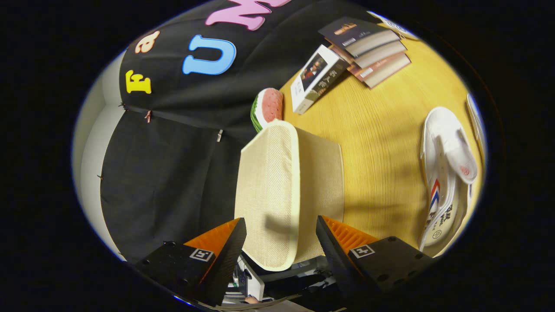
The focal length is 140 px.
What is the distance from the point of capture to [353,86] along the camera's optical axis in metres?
0.29

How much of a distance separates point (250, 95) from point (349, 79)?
66.6cm

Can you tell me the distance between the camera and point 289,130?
217 millimetres

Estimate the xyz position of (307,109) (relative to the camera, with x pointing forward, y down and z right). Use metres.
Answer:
(0.448, -0.202, 0.089)

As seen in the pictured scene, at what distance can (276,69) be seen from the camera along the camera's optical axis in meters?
0.61

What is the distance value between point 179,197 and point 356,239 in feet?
3.71

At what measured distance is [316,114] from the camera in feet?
1.34

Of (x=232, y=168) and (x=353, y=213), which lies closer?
(x=353, y=213)

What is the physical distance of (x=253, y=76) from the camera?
0.65m

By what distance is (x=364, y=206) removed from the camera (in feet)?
0.78

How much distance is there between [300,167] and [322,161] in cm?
6.4

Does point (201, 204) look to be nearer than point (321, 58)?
No

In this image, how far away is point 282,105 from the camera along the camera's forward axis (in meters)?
0.62

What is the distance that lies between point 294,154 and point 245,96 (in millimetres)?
794

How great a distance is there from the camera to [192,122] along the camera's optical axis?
3.214ft

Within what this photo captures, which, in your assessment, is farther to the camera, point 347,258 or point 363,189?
point 363,189

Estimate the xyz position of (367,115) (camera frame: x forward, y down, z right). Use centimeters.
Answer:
(26.1, -11.8, 19.3)

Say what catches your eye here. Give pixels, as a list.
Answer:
- beige storage box (277, 195)
